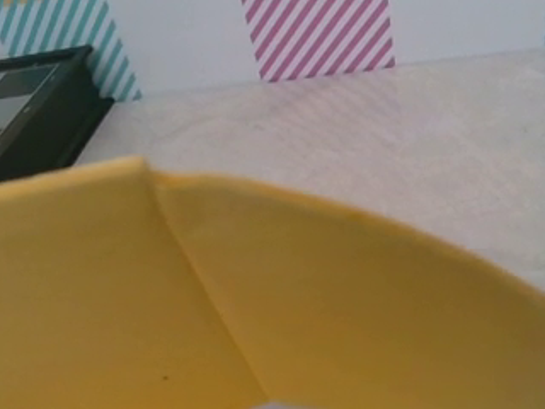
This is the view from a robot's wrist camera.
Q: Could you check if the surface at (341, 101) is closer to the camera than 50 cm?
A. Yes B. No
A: A
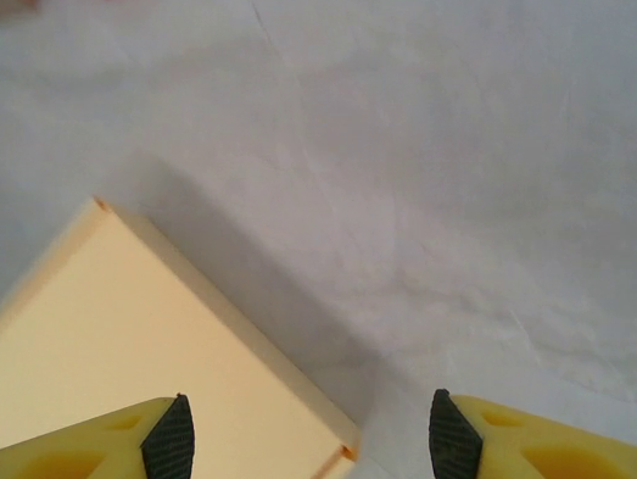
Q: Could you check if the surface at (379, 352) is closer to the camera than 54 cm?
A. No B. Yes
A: B
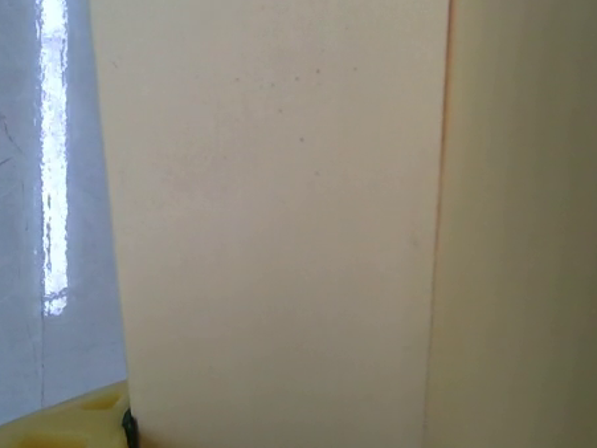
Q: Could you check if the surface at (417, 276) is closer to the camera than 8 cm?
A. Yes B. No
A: A
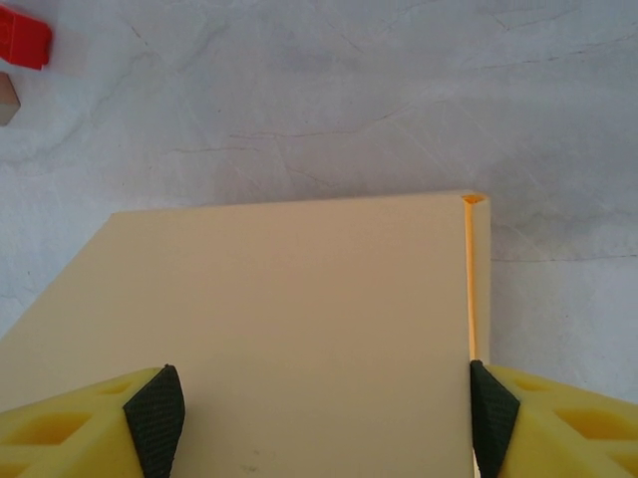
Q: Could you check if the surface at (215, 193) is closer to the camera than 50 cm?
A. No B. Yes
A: B
